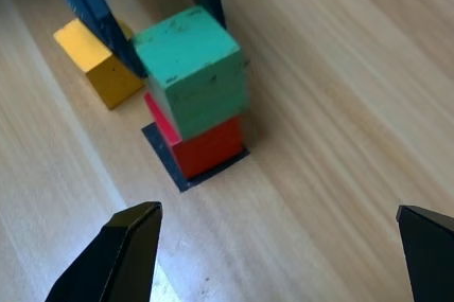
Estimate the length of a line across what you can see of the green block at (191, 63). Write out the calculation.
Real size ≈ 5.4 cm
Endpoints: (169, 18), (221, 121)
Size in the image = √((221 − 169)² + (121 − 18)²) = 115 px
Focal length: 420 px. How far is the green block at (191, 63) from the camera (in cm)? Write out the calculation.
Distance from the camera = focal length × real size / size in the image = 420 × 5.4 / 115 = 19.7 cm
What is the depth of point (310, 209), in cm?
24.3
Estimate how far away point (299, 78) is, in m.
0.277
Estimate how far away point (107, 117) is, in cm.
27.6
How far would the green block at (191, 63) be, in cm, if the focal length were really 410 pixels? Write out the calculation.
Distance from the camera = focal length × real size / size in the image = 410 × 5.4 / 115 = 19.3 cm
